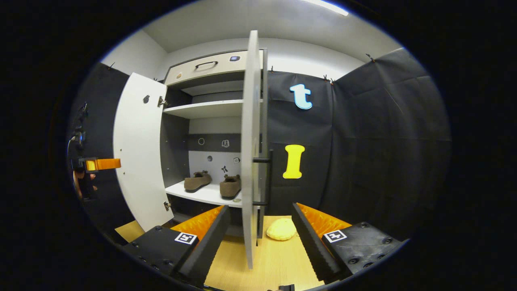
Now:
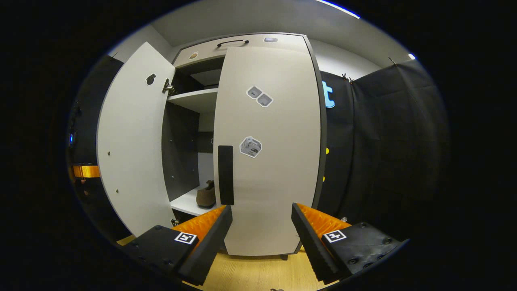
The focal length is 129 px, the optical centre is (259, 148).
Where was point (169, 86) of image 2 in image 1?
[163, 101]
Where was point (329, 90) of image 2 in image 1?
[307, 92]
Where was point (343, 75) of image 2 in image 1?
[324, 76]
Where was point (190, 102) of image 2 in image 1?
[181, 112]
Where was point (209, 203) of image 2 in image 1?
[193, 187]
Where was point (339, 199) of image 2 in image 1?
[320, 195]
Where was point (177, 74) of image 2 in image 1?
[169, 90]
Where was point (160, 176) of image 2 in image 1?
[159, 167]
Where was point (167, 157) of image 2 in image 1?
[164, 154]
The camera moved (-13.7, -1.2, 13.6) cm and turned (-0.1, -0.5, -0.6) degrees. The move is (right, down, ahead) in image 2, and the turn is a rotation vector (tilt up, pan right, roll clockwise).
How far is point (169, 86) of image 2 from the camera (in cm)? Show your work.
Match in image 1: (163, 101)
Lens distortion: too large to triangulate
Depth: about 33.0 cm
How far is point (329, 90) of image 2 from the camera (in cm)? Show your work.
Match in image 1: (307, 92)
Lens distortion: too large to triangulate
Depth: about 86.1 cm
